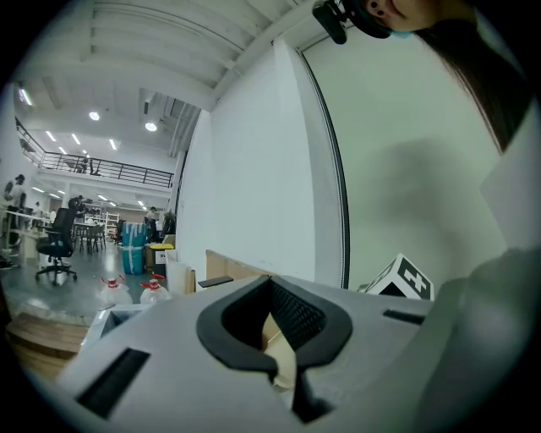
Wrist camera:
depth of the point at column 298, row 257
29.0 cm.

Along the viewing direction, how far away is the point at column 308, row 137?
30.6 cm.

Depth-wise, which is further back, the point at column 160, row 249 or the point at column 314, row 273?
The point at column 160, row 249.

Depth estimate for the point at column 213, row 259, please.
65.2 cm.

